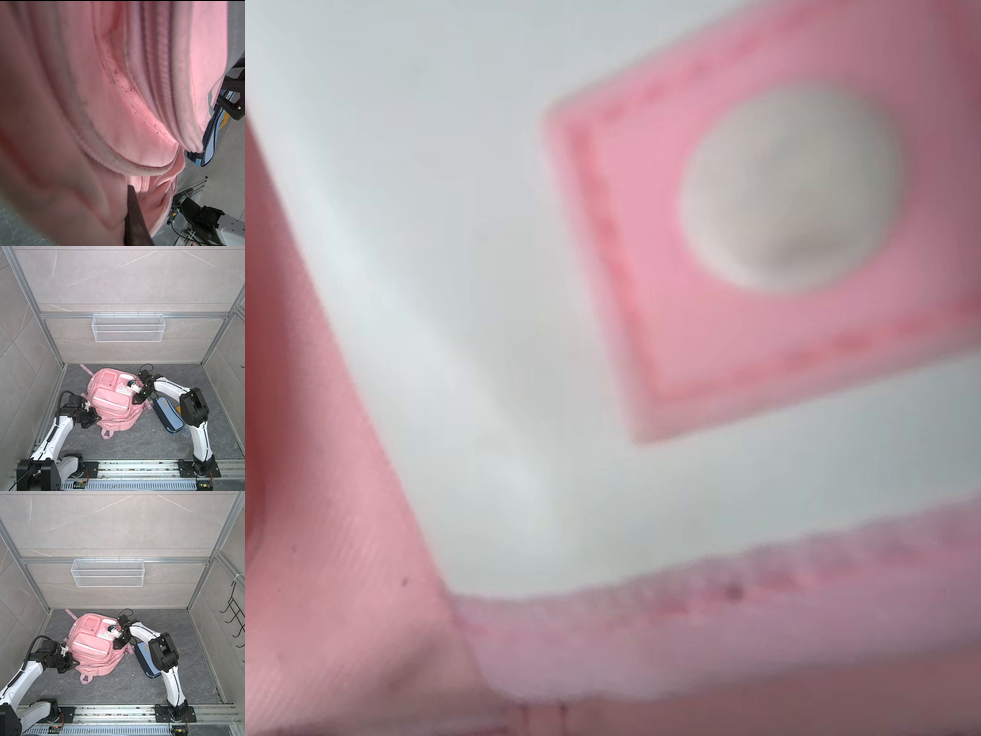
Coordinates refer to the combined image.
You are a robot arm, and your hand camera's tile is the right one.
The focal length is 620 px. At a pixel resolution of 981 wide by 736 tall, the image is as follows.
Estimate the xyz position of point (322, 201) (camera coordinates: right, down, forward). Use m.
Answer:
(-0.026, -0.015, 0.054)

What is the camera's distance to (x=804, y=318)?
58 mm

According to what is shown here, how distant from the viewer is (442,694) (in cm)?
7.5

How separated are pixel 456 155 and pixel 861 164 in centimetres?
3.1

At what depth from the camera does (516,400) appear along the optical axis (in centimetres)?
6.0

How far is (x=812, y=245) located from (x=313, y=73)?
1.70 inches

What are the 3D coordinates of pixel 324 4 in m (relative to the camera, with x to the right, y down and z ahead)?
(-0.024, -0.029, 0.050)

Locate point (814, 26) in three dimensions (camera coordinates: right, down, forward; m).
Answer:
(0.013, -0.023, 0.053)

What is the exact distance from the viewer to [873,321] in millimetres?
59

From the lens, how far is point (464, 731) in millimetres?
77

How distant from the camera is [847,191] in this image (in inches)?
2.19

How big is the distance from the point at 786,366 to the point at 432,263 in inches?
1.22

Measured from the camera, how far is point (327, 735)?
0.07m

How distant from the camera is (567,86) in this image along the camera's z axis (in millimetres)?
52

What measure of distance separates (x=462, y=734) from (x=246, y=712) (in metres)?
0.03

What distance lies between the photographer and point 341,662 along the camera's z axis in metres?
0.07

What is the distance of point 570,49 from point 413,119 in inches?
0.53
